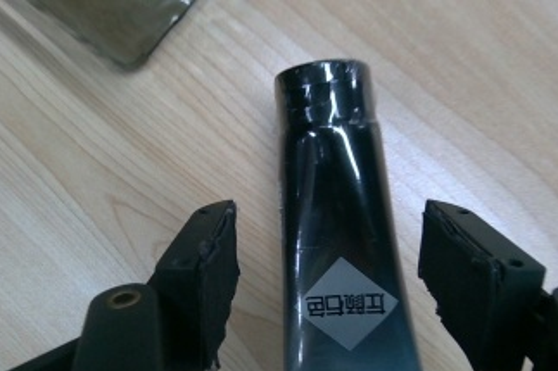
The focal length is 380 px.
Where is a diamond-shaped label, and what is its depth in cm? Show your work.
Pixel: (346, 304)
Endpoints: (317, 283), (374, 327)
Apparent span = √((374 − 317)² + (327 − 283)²) = 72 px
Physical span ≈ 2.4 cm
Depth = focal length × physical span ÷ apparent span = 380 × 2.4 ÷ 72 = 12.7 cm
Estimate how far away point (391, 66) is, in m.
0.169
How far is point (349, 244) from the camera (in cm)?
12.7
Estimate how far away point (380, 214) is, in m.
0.131
